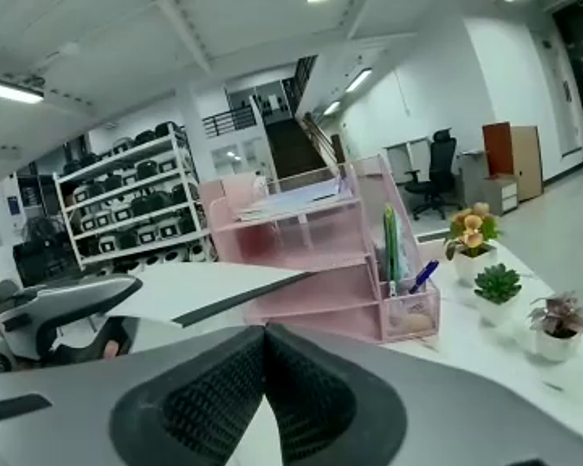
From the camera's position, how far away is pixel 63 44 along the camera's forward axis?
1143 mm

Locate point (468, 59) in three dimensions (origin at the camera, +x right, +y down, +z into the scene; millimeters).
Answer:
(2247, -2046, 2226)

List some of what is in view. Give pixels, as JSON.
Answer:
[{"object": "organizer", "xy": [311, 238]}]

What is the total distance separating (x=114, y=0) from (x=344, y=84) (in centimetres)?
412.6

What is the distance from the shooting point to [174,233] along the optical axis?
117.14 inches

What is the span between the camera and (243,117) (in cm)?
452.8

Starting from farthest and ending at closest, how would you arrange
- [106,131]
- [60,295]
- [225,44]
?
[106,131] > [225,44] > [60,295]

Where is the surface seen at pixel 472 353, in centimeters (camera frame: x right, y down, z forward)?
(24.6, 16.8, 28.4)

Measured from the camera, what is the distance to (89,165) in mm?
2637

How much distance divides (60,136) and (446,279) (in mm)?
4938

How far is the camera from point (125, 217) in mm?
2906

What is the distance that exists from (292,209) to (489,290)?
328 millimetres

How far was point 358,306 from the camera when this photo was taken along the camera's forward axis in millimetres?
375

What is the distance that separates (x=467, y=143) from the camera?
284.1cm

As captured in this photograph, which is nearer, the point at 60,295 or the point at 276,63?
the point at 60,295

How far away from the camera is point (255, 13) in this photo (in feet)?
6.68

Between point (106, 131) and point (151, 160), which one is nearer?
point (151, 160)

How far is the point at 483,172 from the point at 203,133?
364.2 cm
